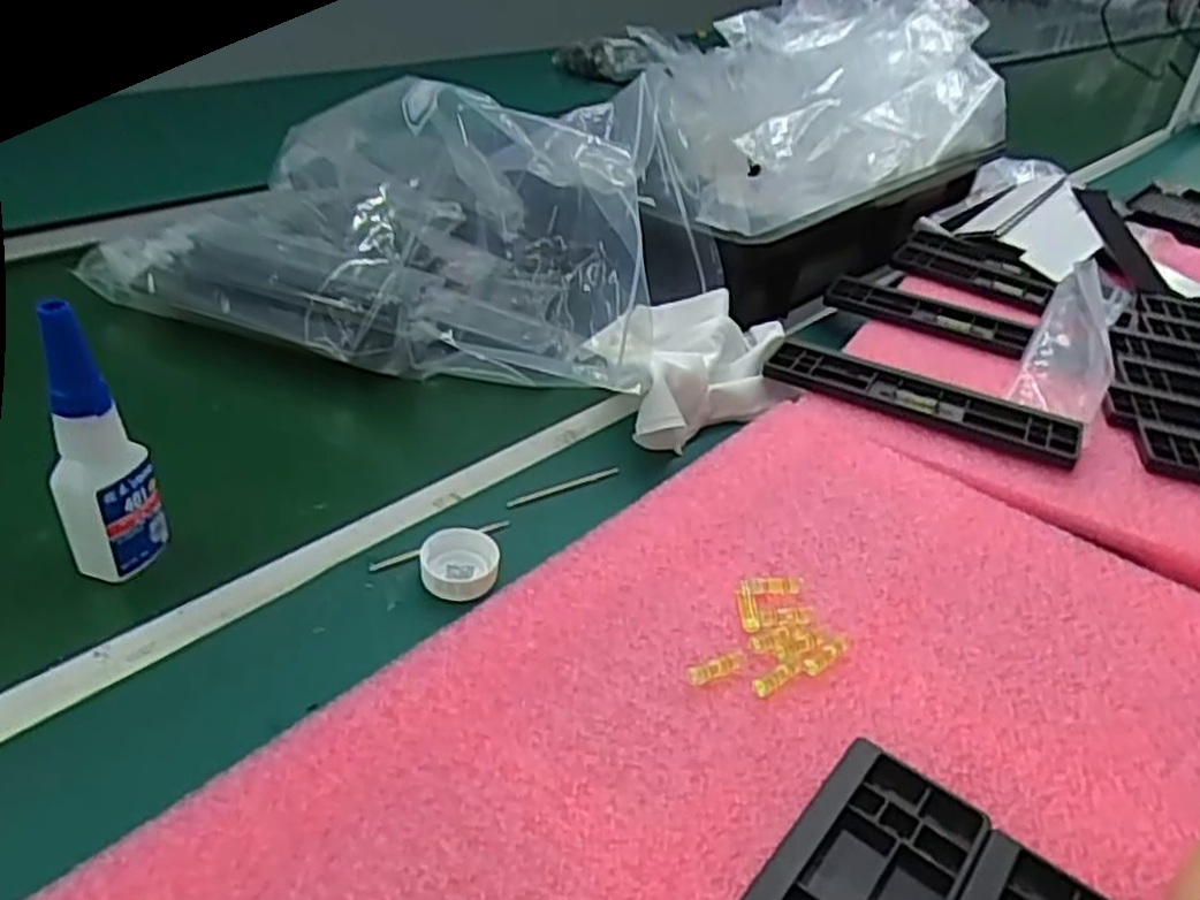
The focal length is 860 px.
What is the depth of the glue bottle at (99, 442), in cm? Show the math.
Endpoints: (51, 298), (131, 579)
Physical size: about 11.1 cm
Apparent size = sqrt((131 - 51)^2 + (579 - 298)^2) = 292 px
Distance = focal length * physical size / apparent size = 860 * 11.1 / 292 = 32.7 cm
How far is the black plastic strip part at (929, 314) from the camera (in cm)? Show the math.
Endpoints: (829, 288), (1027, 344)
Physical size: about 13.3 cm
Apparent size = sqrt((1027 - 829)^2 + (344 - 288)^2) = 206 px
Distance = focal length * physical size / apparent size = 860 * 13.3 / 206 = 55.5 cm
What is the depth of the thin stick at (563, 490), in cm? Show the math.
Endpoints: (505, 506), (619, 470)
Physical size: about 5.6 cm
Apparent size = sqrt((619 - 505)^2 + (506 - 470)^2) = 120 px
Distance = focal length * physical size / apparent size = 860 * 5.6 / 120 = 40.1 cm
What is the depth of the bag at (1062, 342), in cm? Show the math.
Endpoints: (1095, 261), (1033, 408)
Physical size: about 9.4 cm
Apparent size = sqrt((1095 - 1033)^2 + (408 - 261)^2) = 160 px
Distance = focal length * physical size / apparent size = 860 * 9.4 / 160 = 50.5 cm
